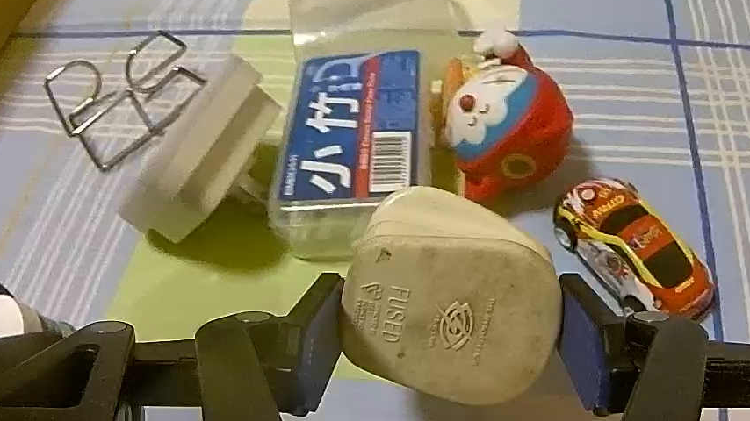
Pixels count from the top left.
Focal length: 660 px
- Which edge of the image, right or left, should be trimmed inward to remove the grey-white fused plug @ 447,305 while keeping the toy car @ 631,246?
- Left
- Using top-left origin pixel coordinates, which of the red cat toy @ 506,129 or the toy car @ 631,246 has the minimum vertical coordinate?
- The red cat toy
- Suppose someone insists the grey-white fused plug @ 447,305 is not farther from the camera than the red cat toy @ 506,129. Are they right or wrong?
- Right
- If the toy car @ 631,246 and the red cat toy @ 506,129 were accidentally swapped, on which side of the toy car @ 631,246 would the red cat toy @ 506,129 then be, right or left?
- Right
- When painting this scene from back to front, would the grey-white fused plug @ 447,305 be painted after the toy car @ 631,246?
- Yes
